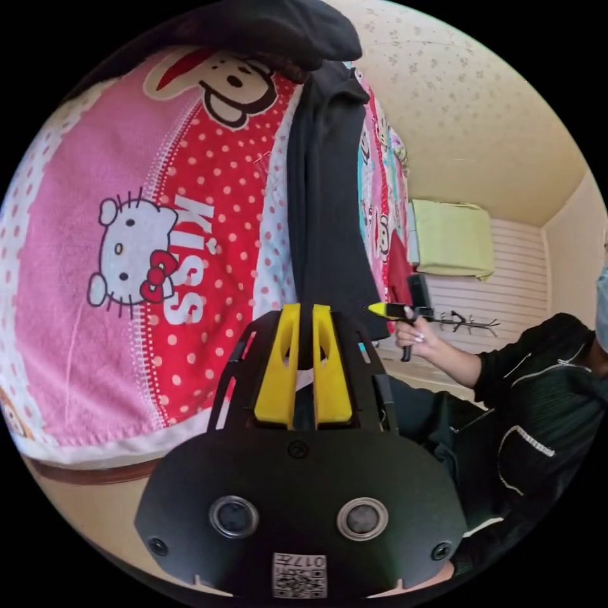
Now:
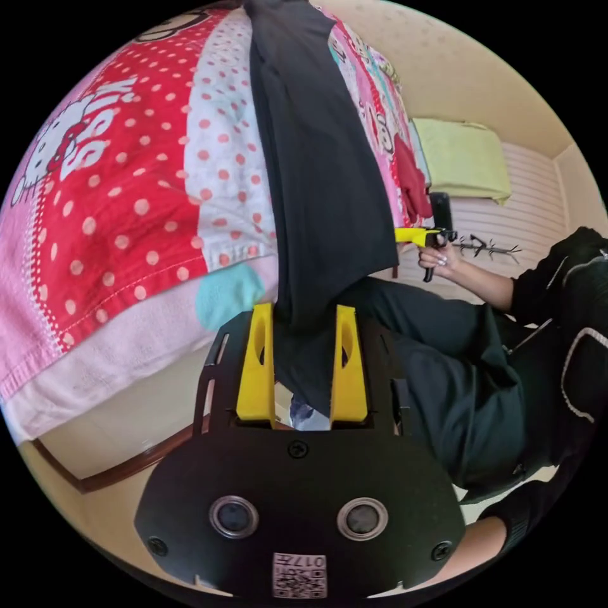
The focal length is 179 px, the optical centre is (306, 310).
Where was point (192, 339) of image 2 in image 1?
hidden
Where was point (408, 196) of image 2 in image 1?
[394, 291]
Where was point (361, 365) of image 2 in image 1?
moved
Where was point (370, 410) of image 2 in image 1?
on the gripper
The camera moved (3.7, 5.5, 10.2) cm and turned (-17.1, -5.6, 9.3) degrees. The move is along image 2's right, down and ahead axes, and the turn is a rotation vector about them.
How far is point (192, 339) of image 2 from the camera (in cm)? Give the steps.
Same point in image 1: hidden, so can't triangulate
Depth by eye ≈ 10.8 cm
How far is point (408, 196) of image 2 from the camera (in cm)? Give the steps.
Same point in image 1: (394, 291)
Lens distortion: too large to triangulate
Depth by eye ≈ 43.8 cm
